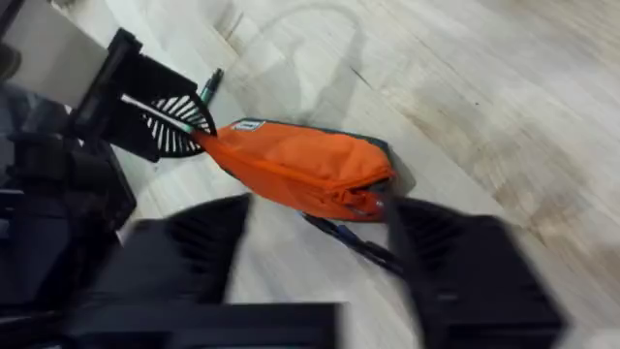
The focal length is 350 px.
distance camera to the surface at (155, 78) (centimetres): 32.7
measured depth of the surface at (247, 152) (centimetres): 33.5
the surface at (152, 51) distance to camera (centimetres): 60.4
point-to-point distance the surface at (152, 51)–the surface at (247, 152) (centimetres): 38.9
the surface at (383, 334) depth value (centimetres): 34.2
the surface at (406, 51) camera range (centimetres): 36.5
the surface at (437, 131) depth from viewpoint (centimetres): 33.9
